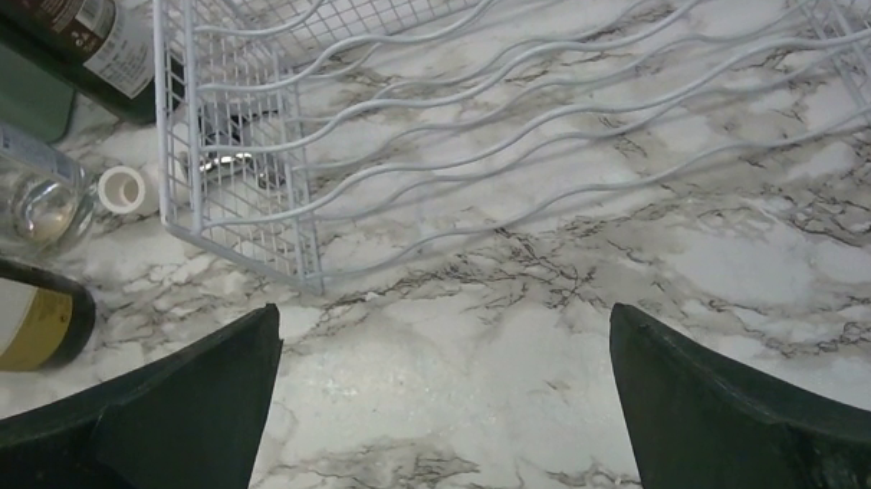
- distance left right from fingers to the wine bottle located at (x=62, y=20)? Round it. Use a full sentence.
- The left/right displacement of the wine bottle located at (x=62, y=20) relative to the tool tip is 26 cm left.
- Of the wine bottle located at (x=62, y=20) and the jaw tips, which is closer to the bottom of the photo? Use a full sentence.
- The jaw tips are closer to the bottom edge than the wine bottle located at (x=62, y=20).
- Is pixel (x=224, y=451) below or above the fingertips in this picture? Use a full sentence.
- In the picture, pixel (x=224, y=451) is below the fingertips.
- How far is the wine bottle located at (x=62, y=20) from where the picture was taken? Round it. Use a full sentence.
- The wine bottle located at (x=62, y=20) sits 37 cm from the camera.
